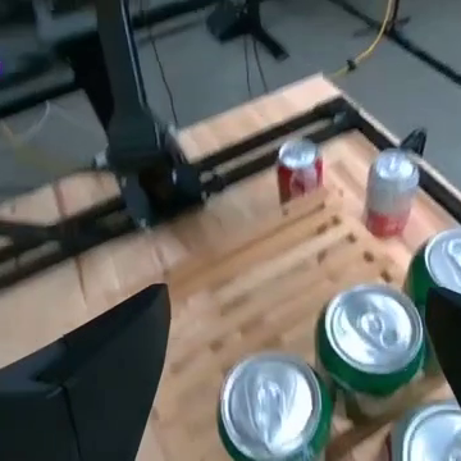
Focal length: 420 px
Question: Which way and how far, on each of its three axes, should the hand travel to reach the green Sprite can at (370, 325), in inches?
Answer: 2 right, 3 down, 4 forward

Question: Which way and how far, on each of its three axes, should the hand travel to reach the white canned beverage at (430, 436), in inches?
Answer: 3 right, 4 down, 2 forward

